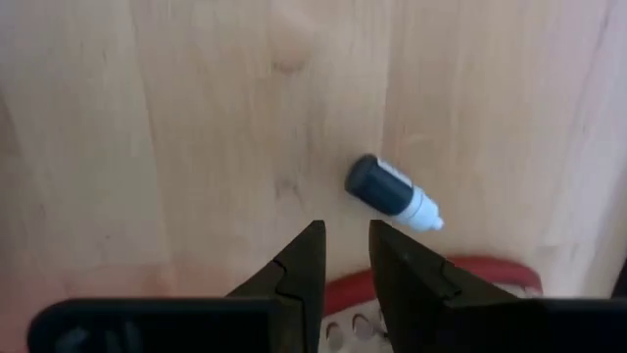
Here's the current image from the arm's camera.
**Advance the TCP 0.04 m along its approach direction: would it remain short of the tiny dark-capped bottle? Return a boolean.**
false

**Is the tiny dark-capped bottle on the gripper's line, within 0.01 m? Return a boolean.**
false

